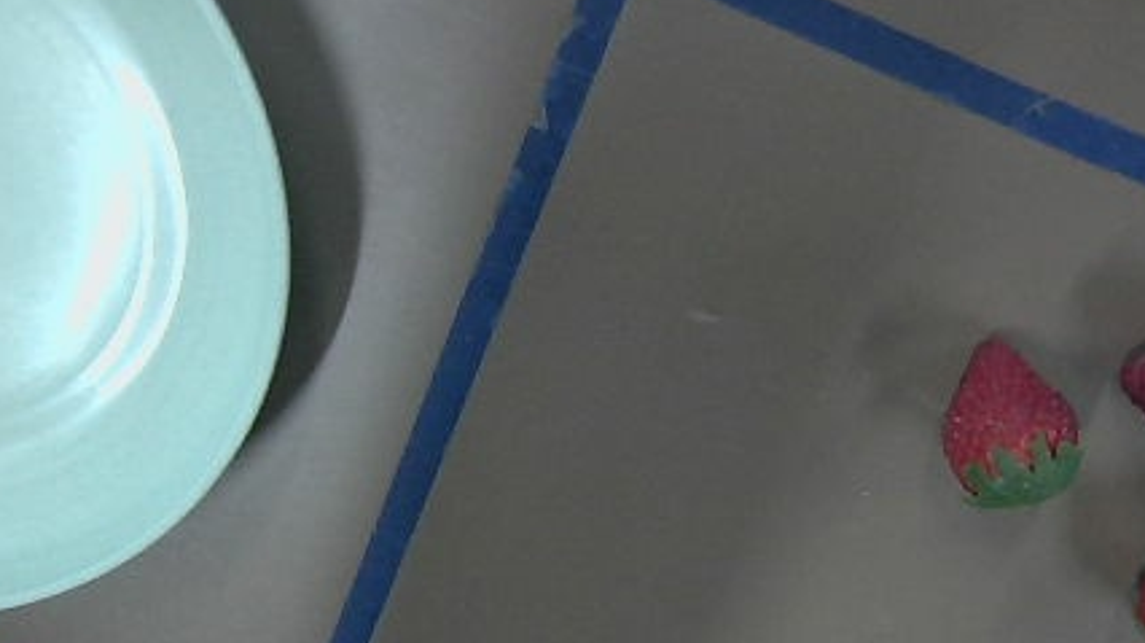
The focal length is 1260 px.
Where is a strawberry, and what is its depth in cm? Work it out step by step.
Position in the image: (1014, 453)
Edges: (955, 390), (1059, 488)
Apparent span = √((1059 − 955)² + (488 − 390)²) = 143 px
Physical span ≈ 3.2 cm
Distance = focal length × physical span / apparent span = 1260 × 3.2 / 143 = 28.2 cm
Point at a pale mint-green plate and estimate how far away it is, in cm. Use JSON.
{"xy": [47, 224], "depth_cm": 28.8}
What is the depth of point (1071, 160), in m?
0.289
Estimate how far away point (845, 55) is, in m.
0.280
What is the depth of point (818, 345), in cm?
30.6
